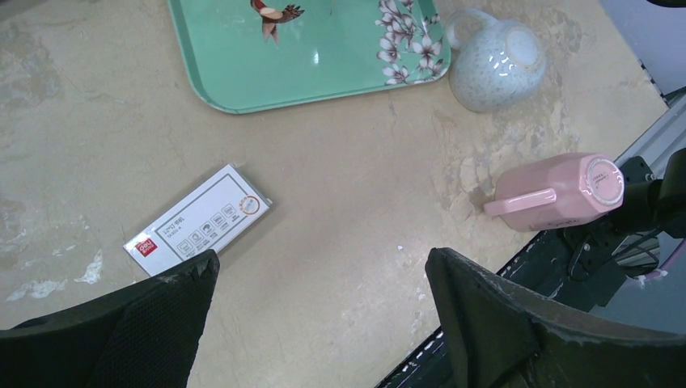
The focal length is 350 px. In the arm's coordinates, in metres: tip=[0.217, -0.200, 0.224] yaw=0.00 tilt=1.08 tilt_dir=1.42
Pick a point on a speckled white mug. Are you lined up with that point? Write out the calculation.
Speckled white mug: pixel (498, 66)
Where the gripper would land if lowered vertically: (283, 267)
Error right in the picture ≈ 0.210 m
Error up in the picture ≈ 0.210 m
Picture right, in the arm's axes = (cos(yaw), sin(yaw)) = (cos(0.00), sin(0.00)) = (1.000, 0.000)
Picture up, in the arm's axes = (-sin(yaw), cos(yaw)) = (0.000, 1.000)
Move = error right × picture right + error up × picture up = 0.210 × (1.000, 0.000) + 0.210 × (0.000, 1.000) = (0.210, 0.210) m
New position = tip + move = (0.217, -0.200) + (0.210, 0.210) = (0.427, 0.010) m
Length of the move = √(0.210² + 0.210²) = 0.297 m
Lined up (within 0.02 m)? 0.297 ≥ 0.02, so no
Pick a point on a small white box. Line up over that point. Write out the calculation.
Small white box: pixel (218, 210)
Where the gripper would land if lowered vertically: (283, 267)
Error right in the picture ≈ -0.063 m
Error up in the picture ≈ 0.047 m
Picture right, in the arm's axes = (cos(yaw), sin(yaw)) = (cos(0.00), sin(0.00)) = (1.000, 0.000)
Picture up, in the arm's axes = (-sin(yaw), cos(yaw)) = (0.000, 1.000)
Move = error right × picture right + error up × picture up = -0.063 × (1.000, 0.000) + 0.047 × (0.000, 1.000) = (-0.063, 0.047) m
New position = tip + move = (0.217, -0.200) + (-0.063, 0.047) = (0.154, -0.153) m
Length of the move = √((-0.063)² + 0.047²) = 0.079 m
Lined up before moving (within 0.02 m)? 0.079 ≥ 0.02, so no
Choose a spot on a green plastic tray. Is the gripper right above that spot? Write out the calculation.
Green plastic tray: pixel (344, 48)
Where the gripper would land if lowered vertically: (283, 267)
Error right in the picture ≈ 0.057 m
Error up in the picture ≈ 0.251 m
Picture right, in the arm's axes = (cos(yaw), sin(yaw)) = (cos(0.00), sin(0.00)) = (1.000, 0.000)
Picture up, in the arm's axes = (-sin(yaw), cos(yaw)) = (0.000, 1.000)
Move = error right × picture right + error up × picture up = 0.057 × (1.000, 0.000) + 0.251 × (0.000, 1.000) = (0.057, 0.251) m
New position = tip + move = (0.217, -0.200) + (0.057, 0.251) = (0.274, 0.051) m
Length of the move = √(0.057² + 0.251²) = 0.257 m
Lined up (within 0.02 m)? 0.257 ≥ 0.02, so no
